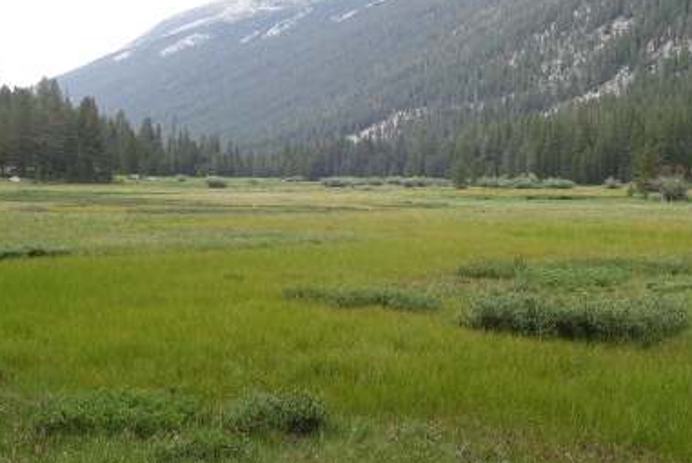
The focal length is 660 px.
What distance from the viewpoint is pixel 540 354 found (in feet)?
39.2

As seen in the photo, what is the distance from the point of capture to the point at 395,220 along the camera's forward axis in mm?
45736

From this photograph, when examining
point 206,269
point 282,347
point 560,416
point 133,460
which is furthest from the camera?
point 206,269

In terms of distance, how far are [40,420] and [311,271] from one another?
1372 centimetres

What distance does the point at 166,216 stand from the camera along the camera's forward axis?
4633 cm

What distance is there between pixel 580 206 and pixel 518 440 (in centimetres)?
6328

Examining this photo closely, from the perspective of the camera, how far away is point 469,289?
19054mm

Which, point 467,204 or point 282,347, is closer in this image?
point 282,347

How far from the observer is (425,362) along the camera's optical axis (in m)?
11.4

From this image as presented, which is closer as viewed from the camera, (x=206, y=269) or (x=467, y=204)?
(x=206, y=269)

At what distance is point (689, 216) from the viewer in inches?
1952

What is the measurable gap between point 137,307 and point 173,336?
3.07 m

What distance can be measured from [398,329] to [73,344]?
6276 mm

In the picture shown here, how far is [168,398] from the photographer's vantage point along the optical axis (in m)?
9.45

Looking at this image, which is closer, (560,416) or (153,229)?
(560,416)

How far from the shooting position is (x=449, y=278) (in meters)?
21.5

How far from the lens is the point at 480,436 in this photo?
8.47 m

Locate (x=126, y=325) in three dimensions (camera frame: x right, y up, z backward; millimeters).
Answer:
(-4531, -1982, -13965)

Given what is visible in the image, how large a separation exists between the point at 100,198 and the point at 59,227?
113 feet

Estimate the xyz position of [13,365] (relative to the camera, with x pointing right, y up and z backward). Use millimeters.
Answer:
(-5502, -2253, -11272)

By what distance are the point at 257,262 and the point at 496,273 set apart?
845cm

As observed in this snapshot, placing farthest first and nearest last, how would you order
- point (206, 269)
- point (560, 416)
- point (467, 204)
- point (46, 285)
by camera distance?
point (467, 204) → point (206, 269) → point (46, 285) → point (560, 416)

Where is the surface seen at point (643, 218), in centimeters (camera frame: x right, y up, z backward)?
(2178, 87, -4721)
